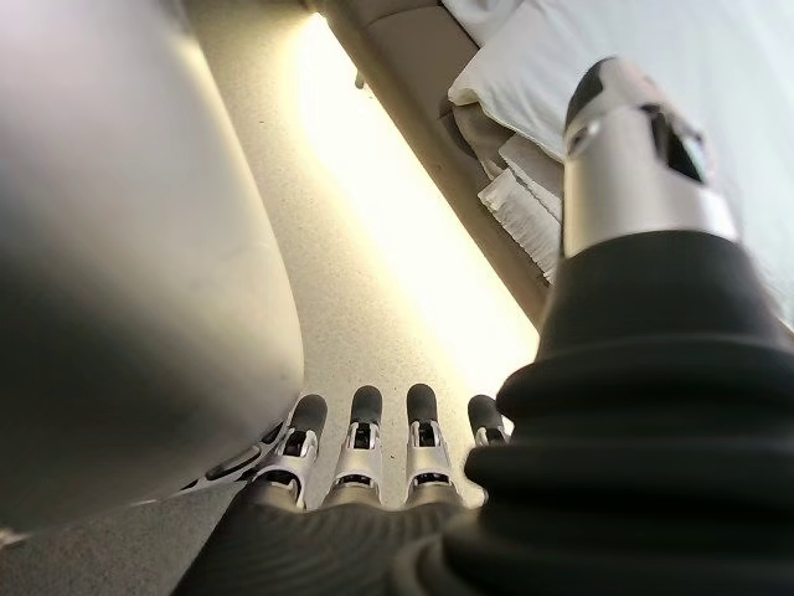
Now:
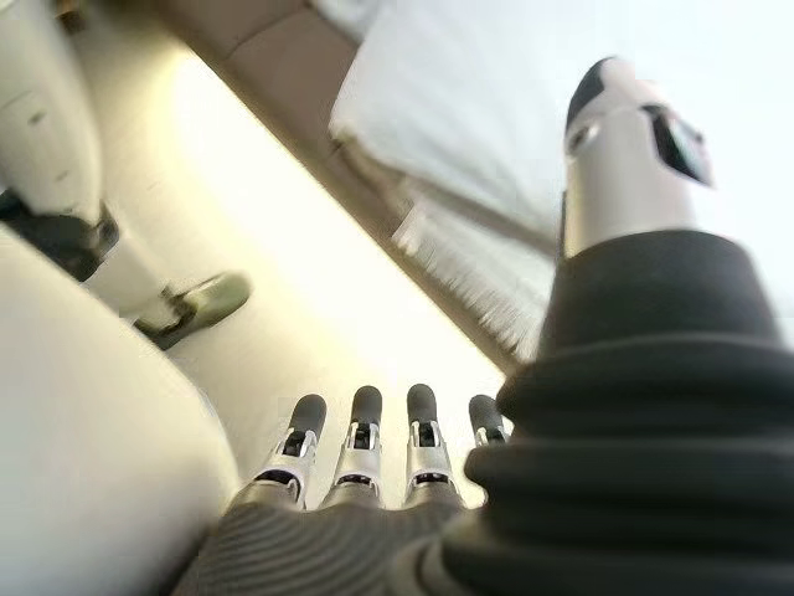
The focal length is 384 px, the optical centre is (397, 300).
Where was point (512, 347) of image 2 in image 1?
hidden
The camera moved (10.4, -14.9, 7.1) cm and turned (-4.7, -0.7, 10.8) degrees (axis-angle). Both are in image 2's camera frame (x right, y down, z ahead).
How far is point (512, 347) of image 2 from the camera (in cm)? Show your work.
Same point in image 1: hidden, so can't triangulate
Estimated depth ≈ 50.0 cm
